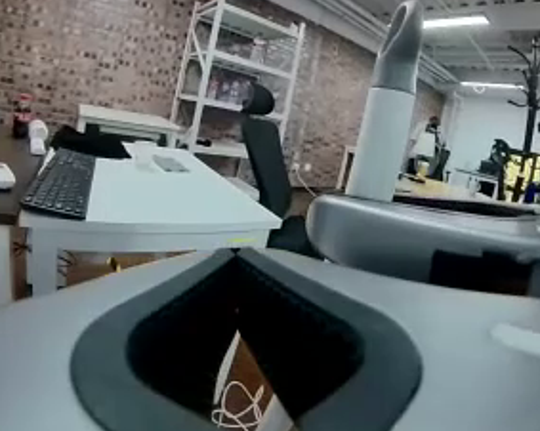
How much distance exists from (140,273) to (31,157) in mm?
904

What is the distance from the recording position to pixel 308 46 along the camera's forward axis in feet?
10.837

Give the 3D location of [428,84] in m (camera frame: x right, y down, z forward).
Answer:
(3.411, -2.475, 5.310)

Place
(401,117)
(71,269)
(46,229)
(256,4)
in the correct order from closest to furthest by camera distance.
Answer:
(401,117) → (46,229) → (71,269) → (256,4)

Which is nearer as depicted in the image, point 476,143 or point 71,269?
point 71,269

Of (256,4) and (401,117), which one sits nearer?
(401,117)

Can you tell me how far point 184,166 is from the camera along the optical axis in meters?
1.045

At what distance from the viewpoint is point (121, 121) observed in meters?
1.859

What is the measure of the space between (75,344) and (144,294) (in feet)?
0.086

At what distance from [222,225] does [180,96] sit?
7.367 ft

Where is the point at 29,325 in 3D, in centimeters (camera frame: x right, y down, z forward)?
(-7.2, 4.1, 7.7)

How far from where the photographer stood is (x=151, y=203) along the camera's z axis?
0.673 m

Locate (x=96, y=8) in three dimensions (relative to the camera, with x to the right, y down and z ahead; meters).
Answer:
(-1.520, -1.713, 1.764)

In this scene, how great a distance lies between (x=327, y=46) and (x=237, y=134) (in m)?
1.850

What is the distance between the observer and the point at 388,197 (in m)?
0.138

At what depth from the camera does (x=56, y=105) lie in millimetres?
1967

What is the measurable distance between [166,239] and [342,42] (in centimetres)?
412.6

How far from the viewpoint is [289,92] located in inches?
103.37

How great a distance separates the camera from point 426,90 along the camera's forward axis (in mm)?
5297

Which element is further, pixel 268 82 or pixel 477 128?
pixel 477 128

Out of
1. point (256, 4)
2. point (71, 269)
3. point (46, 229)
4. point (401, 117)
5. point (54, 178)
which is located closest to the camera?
point (401, 117)

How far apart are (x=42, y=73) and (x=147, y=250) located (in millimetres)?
2344

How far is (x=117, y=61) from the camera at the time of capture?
2.099m
